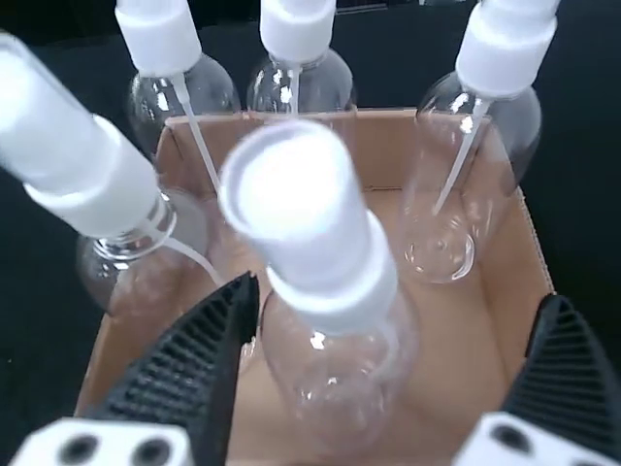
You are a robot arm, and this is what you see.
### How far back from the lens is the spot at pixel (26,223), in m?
It's 0.246 m away.

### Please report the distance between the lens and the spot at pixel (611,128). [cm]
Close to 26.1 cm.

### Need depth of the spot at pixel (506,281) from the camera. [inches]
Estimated at 7.8 in.

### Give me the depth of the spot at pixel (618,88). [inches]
Approximately 11.1 in.

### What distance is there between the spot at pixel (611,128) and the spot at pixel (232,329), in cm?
Somewhere around 26.9 cm.

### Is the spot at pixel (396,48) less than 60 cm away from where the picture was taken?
Yes

